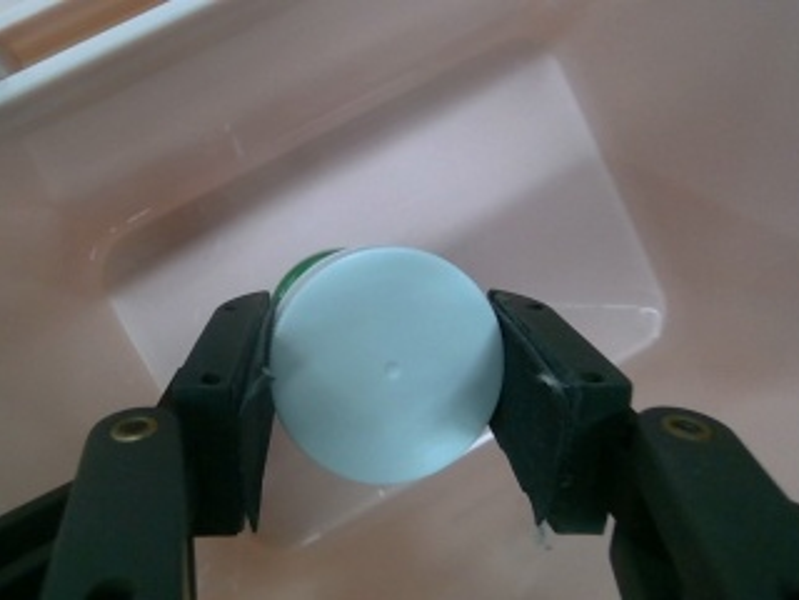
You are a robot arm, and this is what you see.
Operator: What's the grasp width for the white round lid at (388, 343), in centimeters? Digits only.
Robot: 4.0
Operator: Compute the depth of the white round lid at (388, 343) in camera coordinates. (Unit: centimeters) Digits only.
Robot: 9.1
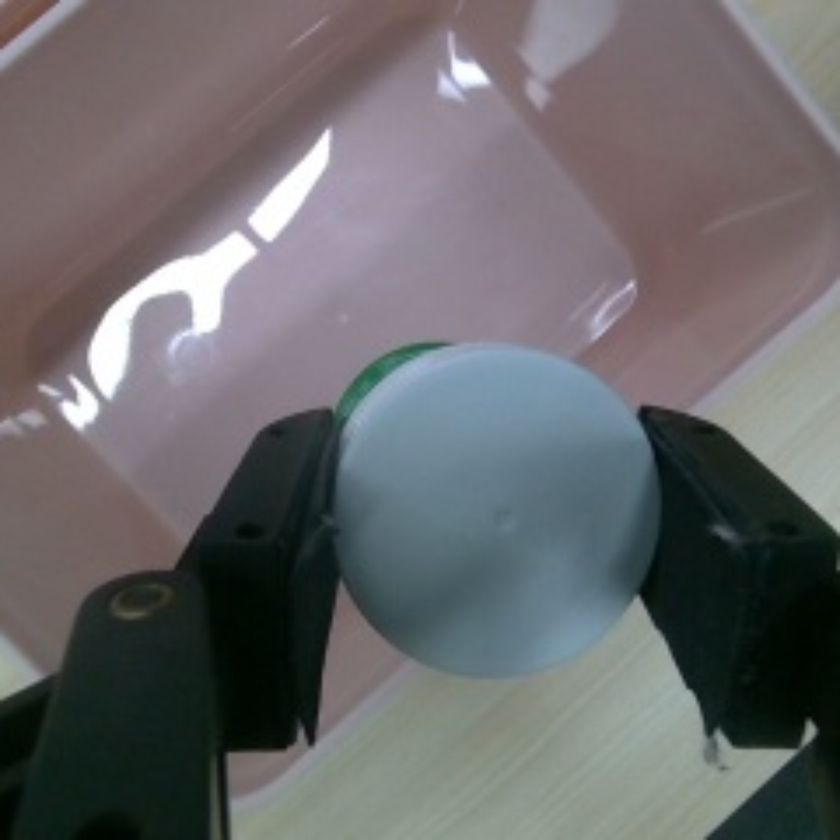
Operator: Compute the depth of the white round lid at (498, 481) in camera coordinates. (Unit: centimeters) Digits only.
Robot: 9.0
